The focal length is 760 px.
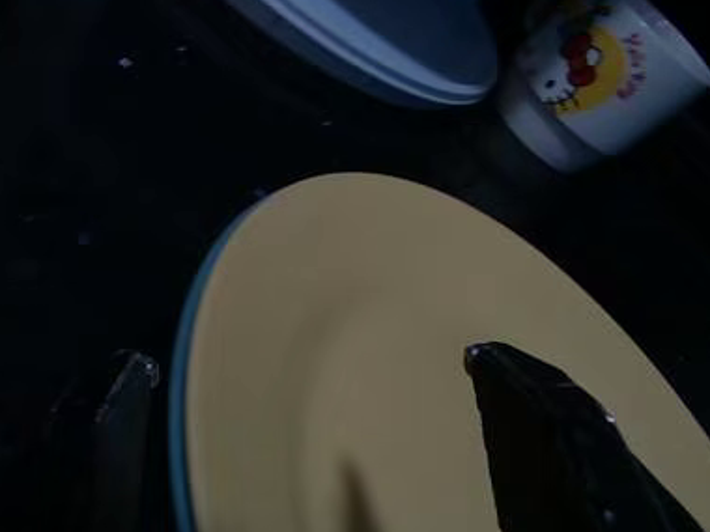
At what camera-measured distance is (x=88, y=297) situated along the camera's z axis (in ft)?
0.59

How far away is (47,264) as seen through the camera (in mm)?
178

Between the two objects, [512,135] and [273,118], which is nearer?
[273,118]

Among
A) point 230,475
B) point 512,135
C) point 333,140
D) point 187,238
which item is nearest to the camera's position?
point 230,475

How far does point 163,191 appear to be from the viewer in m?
0.22

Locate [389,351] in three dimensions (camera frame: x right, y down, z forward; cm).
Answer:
(0.9, 2.3, 20.1)

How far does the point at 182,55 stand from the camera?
0.903 ft

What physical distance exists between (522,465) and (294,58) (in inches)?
10.32

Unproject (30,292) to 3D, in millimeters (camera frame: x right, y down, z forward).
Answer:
(-76, 6, 170)

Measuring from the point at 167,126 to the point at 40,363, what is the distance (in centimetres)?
10.8

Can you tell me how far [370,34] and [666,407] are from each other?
0.635 ft

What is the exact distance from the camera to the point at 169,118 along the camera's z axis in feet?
0.81

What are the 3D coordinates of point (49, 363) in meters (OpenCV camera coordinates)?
(-0.068, 0.022, 0.161)

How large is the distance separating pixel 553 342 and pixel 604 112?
19.5 centimetres

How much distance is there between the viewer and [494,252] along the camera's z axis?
25.8 cm

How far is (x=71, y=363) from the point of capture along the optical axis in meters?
0.17

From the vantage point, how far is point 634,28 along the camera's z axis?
38.7cm

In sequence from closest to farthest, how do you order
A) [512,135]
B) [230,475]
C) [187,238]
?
1. [230,475]
2. [187,238]
3. [512,135]

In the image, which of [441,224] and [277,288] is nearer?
[277,288]

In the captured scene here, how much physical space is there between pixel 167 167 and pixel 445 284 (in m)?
0.09

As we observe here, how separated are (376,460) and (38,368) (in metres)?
0.08

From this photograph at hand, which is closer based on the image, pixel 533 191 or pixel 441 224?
pixel 441 224

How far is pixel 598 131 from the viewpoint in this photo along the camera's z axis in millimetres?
415
